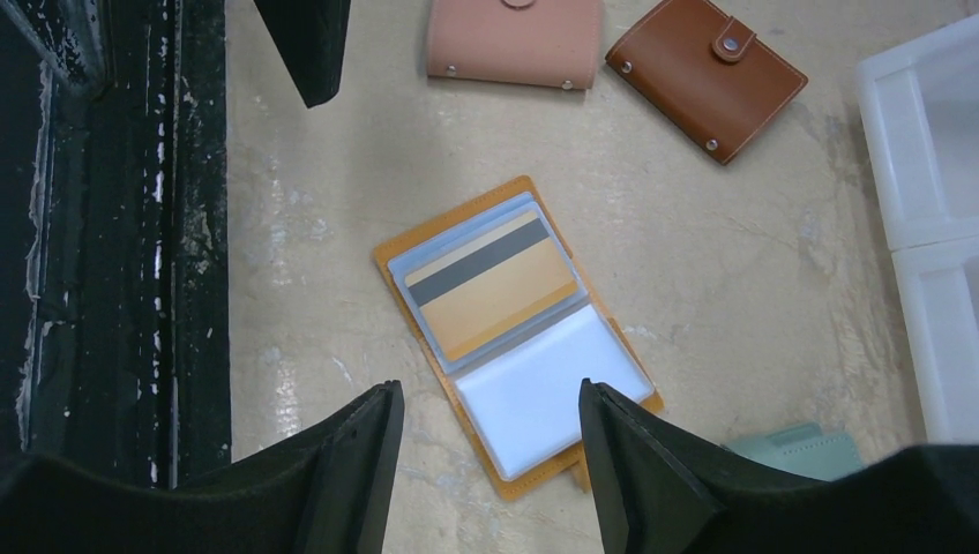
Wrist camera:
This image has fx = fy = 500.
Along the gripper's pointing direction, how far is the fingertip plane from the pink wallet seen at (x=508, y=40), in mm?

roughly 242 mm

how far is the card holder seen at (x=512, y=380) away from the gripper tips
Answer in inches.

roughly 5.2 in

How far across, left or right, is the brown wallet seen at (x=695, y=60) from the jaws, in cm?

13.0 cm right

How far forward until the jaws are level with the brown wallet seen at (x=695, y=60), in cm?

roughly 24.2 cm

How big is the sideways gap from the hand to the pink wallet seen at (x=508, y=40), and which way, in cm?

1.2 cm right

